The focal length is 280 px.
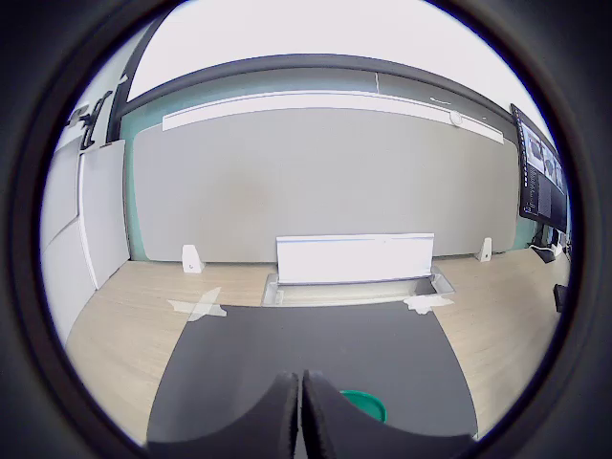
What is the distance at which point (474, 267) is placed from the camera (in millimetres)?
497

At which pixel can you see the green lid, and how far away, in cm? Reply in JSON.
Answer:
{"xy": [368, 403], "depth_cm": 22.6}

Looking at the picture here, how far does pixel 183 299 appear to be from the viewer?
16.90 inches

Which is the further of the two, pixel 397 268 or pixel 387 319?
pixel 397 268

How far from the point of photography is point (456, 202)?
47.7 cm

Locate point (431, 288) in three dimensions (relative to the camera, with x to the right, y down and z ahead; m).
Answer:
(0.247, 0.103, 0.483)

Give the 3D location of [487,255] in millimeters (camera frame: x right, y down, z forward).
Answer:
(440, 46, 510)

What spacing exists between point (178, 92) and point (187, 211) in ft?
0.988

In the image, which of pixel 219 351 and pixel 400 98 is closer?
pixel 219 351

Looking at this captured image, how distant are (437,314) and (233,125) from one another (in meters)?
0.476

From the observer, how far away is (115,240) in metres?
0.504

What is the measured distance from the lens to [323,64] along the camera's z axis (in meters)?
0.425

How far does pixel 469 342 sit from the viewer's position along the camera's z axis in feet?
0.934

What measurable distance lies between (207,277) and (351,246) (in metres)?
0.292

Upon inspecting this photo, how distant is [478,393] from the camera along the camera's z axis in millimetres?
180

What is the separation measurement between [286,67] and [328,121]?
0.540 ft

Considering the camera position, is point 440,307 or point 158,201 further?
point 158,201

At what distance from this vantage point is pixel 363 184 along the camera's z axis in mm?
471
